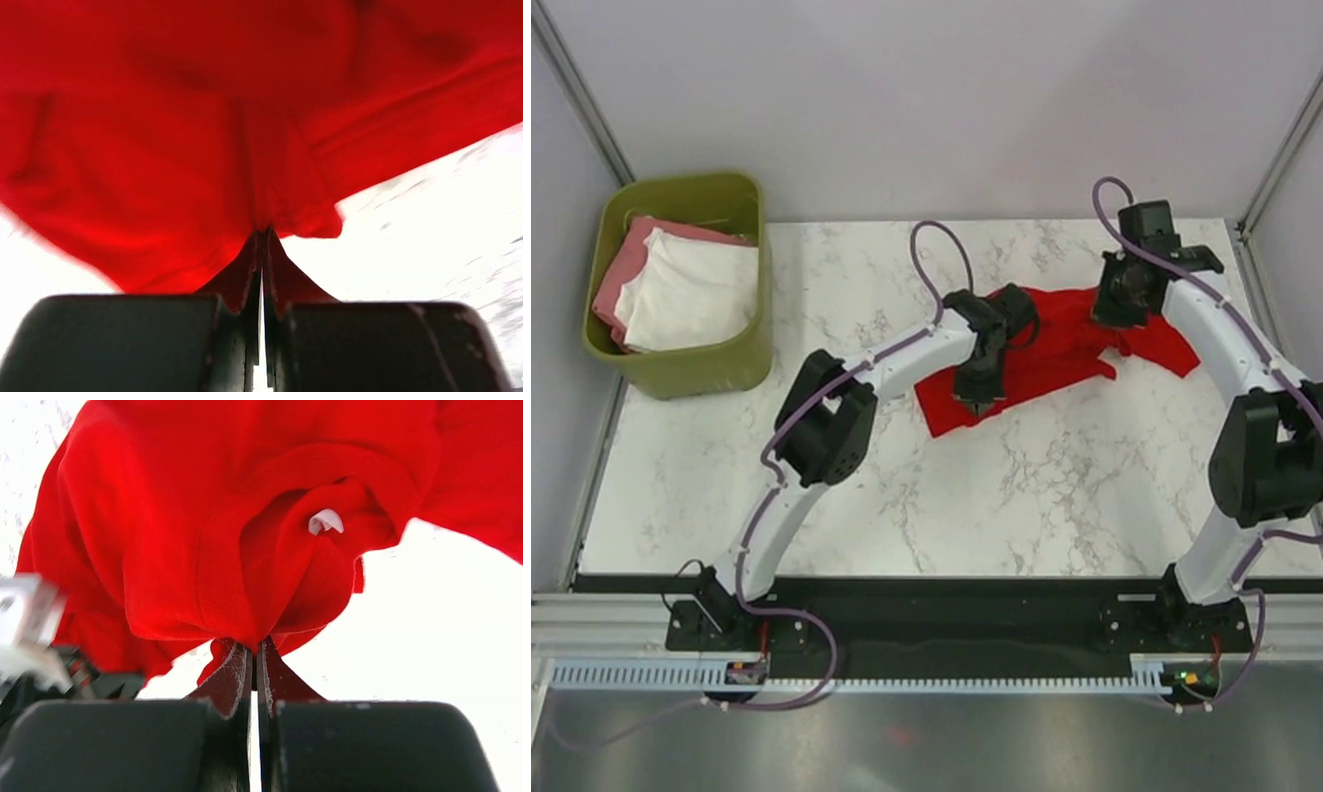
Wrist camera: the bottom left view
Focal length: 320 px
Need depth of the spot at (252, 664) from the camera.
approximately 0.109 m
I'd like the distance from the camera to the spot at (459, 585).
approximately 0.250 m
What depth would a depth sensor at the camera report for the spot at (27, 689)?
approximately 0.205 m
